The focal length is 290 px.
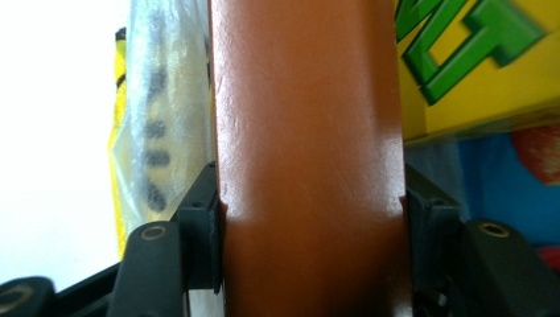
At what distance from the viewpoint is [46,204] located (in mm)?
124

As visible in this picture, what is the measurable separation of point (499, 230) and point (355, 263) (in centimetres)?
3.2

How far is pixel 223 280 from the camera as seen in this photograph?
7.2cm

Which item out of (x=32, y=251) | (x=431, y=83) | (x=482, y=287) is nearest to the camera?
(x=482, y=287)

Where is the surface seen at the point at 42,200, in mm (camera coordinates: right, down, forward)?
(-103, 18, 124)

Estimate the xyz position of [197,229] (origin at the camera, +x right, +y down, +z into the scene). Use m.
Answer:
(-0.019, 0.017, 0.067)

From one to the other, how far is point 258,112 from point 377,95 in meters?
0.029

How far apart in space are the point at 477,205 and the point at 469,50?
0.289 ft

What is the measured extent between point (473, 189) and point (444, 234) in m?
0.077

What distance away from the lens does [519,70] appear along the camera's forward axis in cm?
5.4

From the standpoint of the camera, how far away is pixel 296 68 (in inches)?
2.75

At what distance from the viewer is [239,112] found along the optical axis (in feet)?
0.230

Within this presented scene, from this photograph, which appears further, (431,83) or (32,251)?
(32,251)

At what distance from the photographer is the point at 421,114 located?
0.275 ft

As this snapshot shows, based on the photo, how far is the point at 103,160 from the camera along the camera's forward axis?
0.418 ft

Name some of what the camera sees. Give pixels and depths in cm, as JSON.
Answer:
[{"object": "brown carton", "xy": [307, 159], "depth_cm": 6.9}]

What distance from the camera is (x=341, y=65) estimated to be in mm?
70

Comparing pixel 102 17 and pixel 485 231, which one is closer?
pixel 485 231
